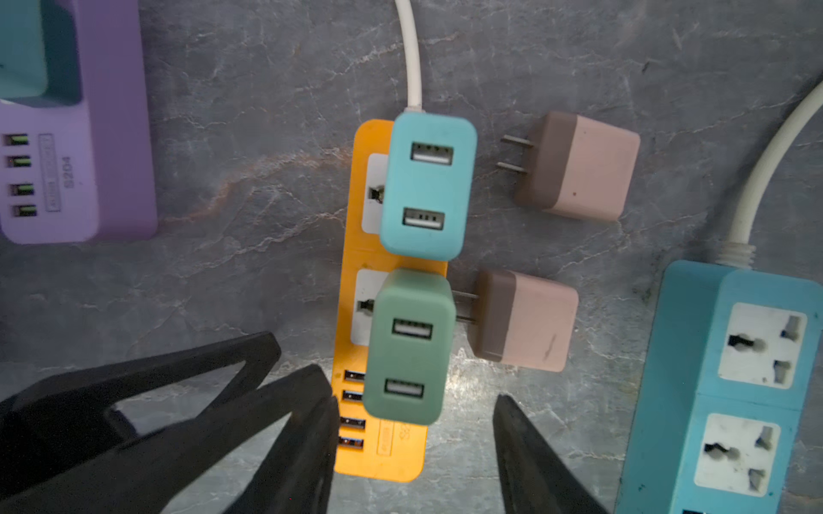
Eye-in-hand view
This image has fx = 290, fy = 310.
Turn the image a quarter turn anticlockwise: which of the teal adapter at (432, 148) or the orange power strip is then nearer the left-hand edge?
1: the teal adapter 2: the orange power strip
1

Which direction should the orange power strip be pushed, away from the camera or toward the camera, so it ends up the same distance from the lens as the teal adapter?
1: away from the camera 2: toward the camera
2

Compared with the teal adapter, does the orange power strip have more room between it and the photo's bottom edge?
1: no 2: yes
1

